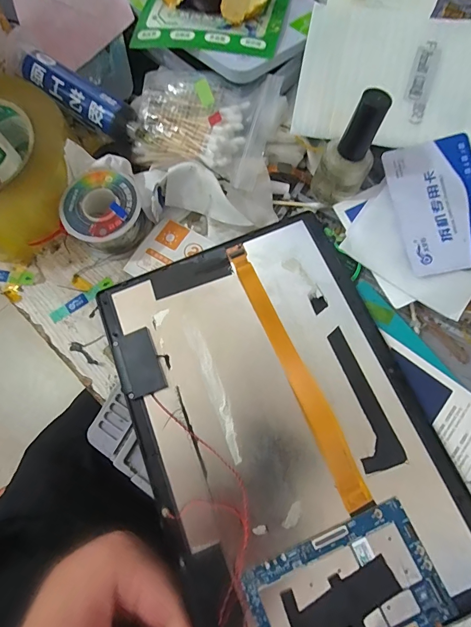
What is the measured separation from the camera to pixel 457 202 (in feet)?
0.761

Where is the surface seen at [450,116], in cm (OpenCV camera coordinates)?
(13.9, -12.7, 23.6)

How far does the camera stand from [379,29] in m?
0.241

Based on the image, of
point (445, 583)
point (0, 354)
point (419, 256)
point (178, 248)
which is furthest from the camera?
point (0, 354)

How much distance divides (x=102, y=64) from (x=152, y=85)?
0.054 m

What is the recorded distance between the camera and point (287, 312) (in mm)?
232

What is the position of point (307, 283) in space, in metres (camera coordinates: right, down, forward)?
(0.047, -0.019, 0.238)

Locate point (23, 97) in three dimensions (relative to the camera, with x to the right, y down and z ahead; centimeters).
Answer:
(-14.4, -14.6, 24.8)

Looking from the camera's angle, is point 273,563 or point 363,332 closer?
point 273,563

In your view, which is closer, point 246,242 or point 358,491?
point 358,491

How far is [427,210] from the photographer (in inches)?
9.22

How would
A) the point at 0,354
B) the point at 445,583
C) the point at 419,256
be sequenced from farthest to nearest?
the point at 0,354, the point at 419,256, the point at 445,583

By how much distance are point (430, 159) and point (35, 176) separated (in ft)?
0.842

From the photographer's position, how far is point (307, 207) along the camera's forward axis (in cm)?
26.0

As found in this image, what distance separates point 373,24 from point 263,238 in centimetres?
15.7

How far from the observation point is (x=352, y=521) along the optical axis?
0.633ft

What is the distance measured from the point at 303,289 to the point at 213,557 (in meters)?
0.160

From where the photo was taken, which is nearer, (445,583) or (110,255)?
(445,583)

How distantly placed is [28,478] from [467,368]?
0.513 metres

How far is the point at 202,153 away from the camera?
24.3 centimetres

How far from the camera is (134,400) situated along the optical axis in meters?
0.220

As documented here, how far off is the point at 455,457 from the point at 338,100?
0.233 meters

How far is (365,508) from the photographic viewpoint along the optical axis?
0.196 meters
